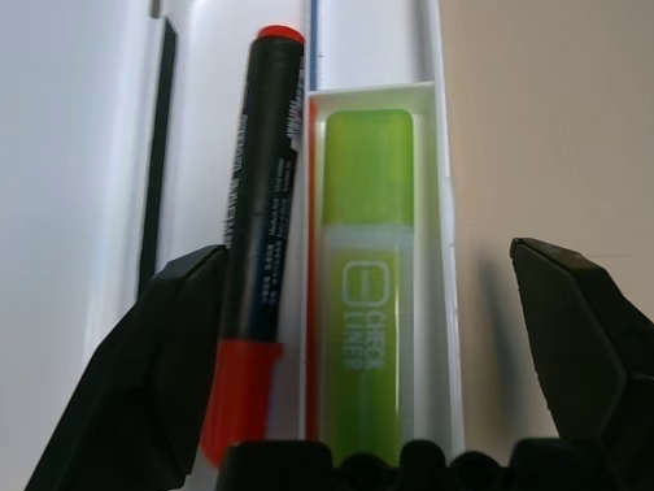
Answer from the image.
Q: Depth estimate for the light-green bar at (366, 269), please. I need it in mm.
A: Somewhere near 134 millimetres.
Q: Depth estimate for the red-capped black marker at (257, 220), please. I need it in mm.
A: Somewhere near 140 millimetres.
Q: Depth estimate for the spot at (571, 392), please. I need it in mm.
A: Somewhere near 93 millimetres.
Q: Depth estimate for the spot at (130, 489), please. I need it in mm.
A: Somewhere near 78 millimetres.
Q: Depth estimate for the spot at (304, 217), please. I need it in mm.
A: Somewhere near 145 millimetres.
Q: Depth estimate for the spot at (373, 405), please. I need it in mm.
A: Somewhere near 126 millimetres.
